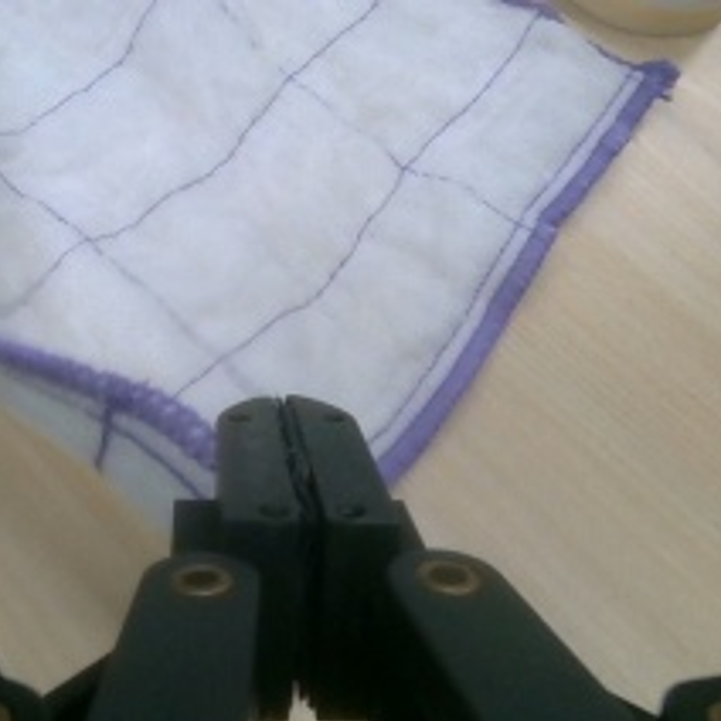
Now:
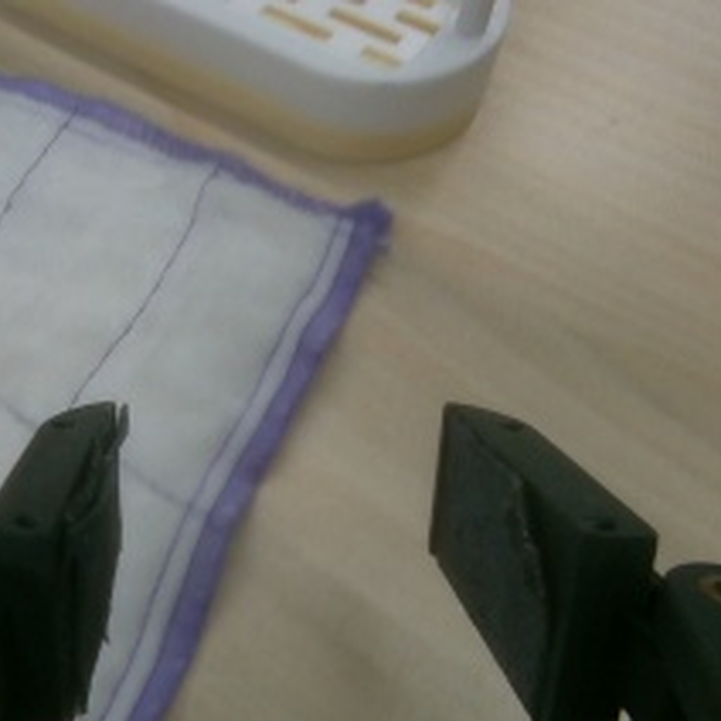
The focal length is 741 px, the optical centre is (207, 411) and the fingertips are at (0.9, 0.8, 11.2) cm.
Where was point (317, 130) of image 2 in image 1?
out of view
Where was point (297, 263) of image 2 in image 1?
[598, 91]
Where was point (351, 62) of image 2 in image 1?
out of view
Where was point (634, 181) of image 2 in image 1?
out of view
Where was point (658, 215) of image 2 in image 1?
out of view
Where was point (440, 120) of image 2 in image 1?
[704, 9]
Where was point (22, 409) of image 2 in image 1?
[387, 146]
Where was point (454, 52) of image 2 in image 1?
out of view
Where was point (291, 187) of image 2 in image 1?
[591, 39]
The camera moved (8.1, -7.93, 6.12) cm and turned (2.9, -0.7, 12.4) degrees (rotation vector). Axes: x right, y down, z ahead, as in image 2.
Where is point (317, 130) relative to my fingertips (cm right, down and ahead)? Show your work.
In image 1: out of view, so can't triangulate
Depth by eye ≈ 18.5 cm
Right of the camera = (x − centre x) × depth ÷ focal length = (317 − 207) × 18.5 ÷ 741 = 2.7 cm
Down from the camera = (y − centre y) × depth ÷ focal length = (130 − 411) × 18.5 ÷ 741 = -7.0 cm
Offset = (right, down, depth) − fingertips = (2.7, -7.0, 18.5) − (0.9, 0.8, 11.2) = (1.8, -7.8, 7.3) cm
Would the fingertips close on that exact spot? no
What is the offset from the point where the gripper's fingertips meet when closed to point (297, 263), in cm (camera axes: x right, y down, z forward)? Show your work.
In image 1: (598, 91)
Lens distortion: small
Without the rotation = (598, 91) rotated by (-2.9, 0.7, -12.4) degrees = (528, 57)
Shift in x = 528 − 297 = 231 px
Pixels from centre = 528 − 207 = 321 px
Depth = (focal length × move right − pixels from centre × move ahead) ÷ shift = (741 × 8.1 − 321 × 6.12) ÷ 231 = (6002.1 − 1964.52) ÷ 231 = 4037.58 ÷ 231 = 17.5 cm
Right of the camera = (x − centre x) × depth ÷ focal length = (297 − 207) × 17.5 ÷ 741 = 2.1 cm
Down from the camera = (y − centre y) × depth ÷ focal length = (263 − 411) × 17.5 ÷ 741 = -3.5 cm
Offset = (right, down, depth) − fingertips = (2.1, -3.5, 17.5) − (0.9, 0.8, 11.2) = (1.2, -4.3, 6.3) cm
Would the fingertips close on that exact spot? no
